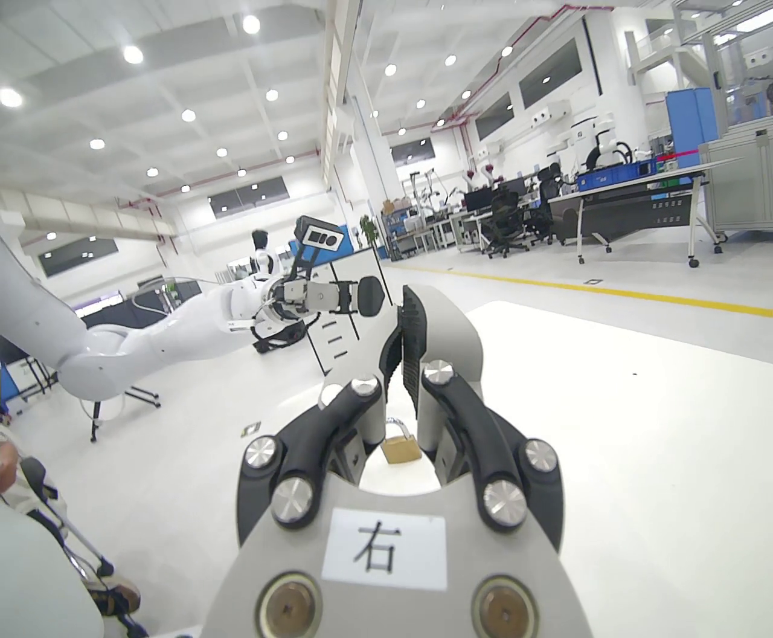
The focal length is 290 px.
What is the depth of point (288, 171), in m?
6.191
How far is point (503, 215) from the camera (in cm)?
447.0
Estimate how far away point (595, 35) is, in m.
4.538
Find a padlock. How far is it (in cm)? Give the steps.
Location: (403, 448)
Edges: (382, 449), (411, 434)
Size in the image = √((411 − 382)² + (449 − 434)²) = 33 px
Actual size ≈ 4.1 cm
Depth = focal length × actual size ÷ size in the image = 290 × 4.1 ÷ 33 = 36.0 cm
